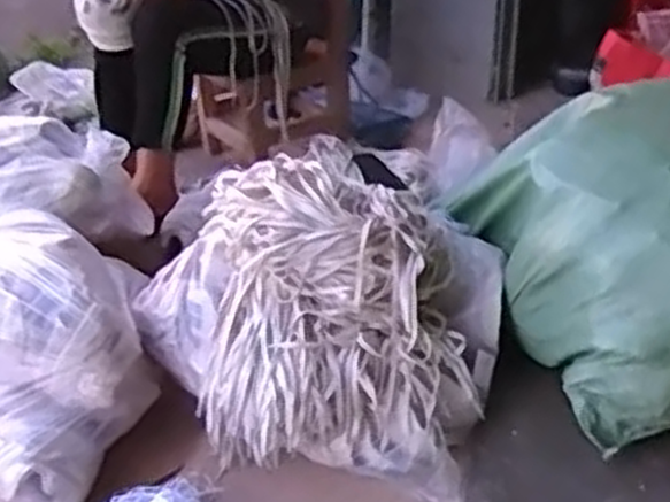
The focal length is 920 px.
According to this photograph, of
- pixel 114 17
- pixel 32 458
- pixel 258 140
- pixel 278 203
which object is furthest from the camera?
pixel 258 140

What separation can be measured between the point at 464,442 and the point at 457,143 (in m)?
0.93

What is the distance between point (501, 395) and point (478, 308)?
14.2 centimetres

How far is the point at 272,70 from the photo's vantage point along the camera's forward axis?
216.1 centimetres

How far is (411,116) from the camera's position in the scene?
260.6 centimetres

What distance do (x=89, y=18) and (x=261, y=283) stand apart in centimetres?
85.8

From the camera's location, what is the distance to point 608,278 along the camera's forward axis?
127.9cm

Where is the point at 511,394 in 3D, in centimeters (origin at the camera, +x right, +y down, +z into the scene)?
(27.6, 22.4, 140.0)

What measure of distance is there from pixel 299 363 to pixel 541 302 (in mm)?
383

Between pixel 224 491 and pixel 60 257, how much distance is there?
1.383ft

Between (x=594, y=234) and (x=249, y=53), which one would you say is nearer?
(x=594, y=234)

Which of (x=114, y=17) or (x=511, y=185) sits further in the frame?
(x=114, y=17)

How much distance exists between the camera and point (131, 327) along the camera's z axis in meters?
1.39

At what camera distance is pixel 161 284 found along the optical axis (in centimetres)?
144.4

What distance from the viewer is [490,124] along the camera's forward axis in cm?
262.5

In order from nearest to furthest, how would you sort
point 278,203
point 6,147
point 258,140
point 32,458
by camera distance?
point 32,458, point 278,203, point 6,147, point 258,140

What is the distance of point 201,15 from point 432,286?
903 mm

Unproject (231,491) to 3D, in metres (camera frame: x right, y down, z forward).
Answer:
(-0.146, 0.341, 1.308)

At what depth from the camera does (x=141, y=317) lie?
4.619ft

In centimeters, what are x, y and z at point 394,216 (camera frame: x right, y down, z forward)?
(9.1, -5.2, 139.2)

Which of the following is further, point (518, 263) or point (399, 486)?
point (518, 263)

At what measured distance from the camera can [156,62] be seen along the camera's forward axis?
6.644ft

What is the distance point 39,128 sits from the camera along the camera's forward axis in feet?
5.56
